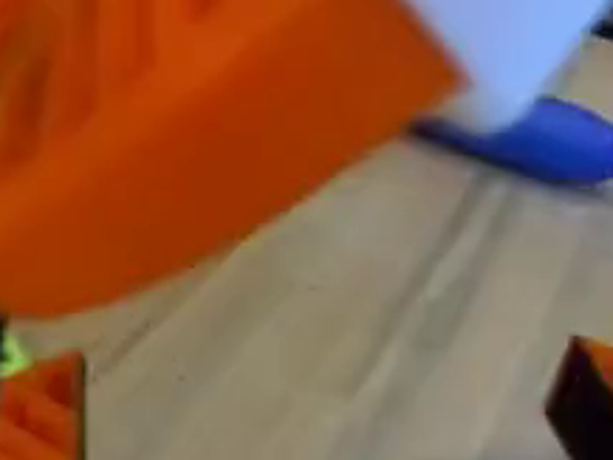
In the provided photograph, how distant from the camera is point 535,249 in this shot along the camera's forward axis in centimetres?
60.7

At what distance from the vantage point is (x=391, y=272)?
55.0 cm

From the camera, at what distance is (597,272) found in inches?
23.70

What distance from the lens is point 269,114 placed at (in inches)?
3.52

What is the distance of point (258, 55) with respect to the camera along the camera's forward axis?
0.279ft

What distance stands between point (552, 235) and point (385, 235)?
0.103 metres

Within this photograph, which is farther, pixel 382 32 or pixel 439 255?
pixel 439 255

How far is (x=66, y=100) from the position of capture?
95mm

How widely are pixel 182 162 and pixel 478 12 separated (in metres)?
0.026

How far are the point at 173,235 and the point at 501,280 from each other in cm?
48.5

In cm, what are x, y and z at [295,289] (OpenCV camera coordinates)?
(-0.6, 2.9, 51.5)

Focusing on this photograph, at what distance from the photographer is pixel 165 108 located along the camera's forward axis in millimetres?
88

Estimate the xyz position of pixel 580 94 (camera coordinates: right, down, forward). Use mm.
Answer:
(190, -95, 817)

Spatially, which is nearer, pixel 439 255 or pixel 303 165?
pixel 303 165

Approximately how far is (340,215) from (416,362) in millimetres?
122

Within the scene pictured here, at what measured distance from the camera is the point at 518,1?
3.53 inches

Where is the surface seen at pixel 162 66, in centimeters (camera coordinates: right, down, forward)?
(-1.2, -1.4, 8.8)

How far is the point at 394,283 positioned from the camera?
540 mm

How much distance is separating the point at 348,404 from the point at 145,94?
0.373m

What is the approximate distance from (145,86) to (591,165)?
593mm
